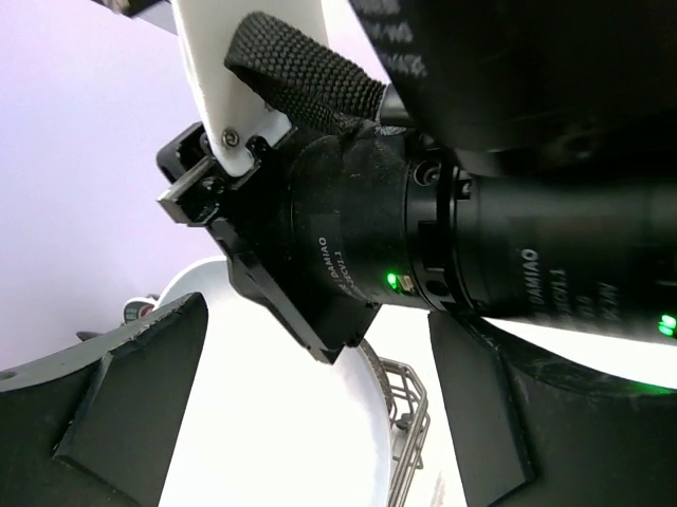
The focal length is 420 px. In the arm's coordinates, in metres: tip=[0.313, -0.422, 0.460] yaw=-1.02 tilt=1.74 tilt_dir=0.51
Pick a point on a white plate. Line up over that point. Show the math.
White plate: at (282, 428)
Going straight down, the gripper lands at: (315, 304)
Error right in the picture ≈ -0.062 m
Error up in the picture ≈ 0.027 m (measured parallel to the ground, though from here the point appears below the landing spot)
Picture right, in the arm's axes = (cos(yaw), sin(yaw)) = (cos(-1.02), sin(-1.02)) = (0.523, -0.852)
Picture up, in the arm's axes = (-sin(yaw), cos(yaw)) = (0.852, 0.523)
Move = error right × picture right + error up × picture up = -0.062 × (0.523, -0.852) + 0.027 × (0.852, 0.523) = (-0.009, 0.067) m
New position = tip + move = (0.313, -0.422) + (-0.009, 0.067) = (0.304, -0.355) m
Length of the move = √((-0.009)² + 0.067²) = 0.068 m
Lined up already (within 0.02 m)? 0.068 ≥ 0.02, so no
